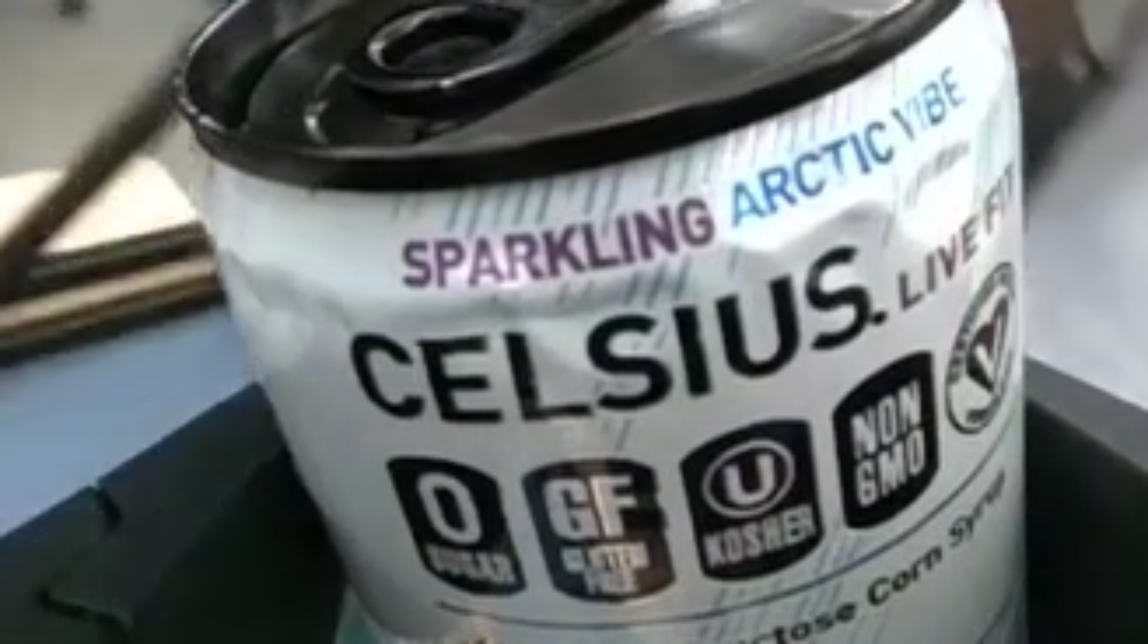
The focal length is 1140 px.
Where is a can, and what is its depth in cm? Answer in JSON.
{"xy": [628, 180], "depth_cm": 6.3}
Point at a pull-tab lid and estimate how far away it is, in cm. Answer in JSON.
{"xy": [603, 12], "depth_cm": 8.0}
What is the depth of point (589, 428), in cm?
6.9
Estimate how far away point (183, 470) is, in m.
0.078
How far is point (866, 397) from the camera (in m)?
0.072
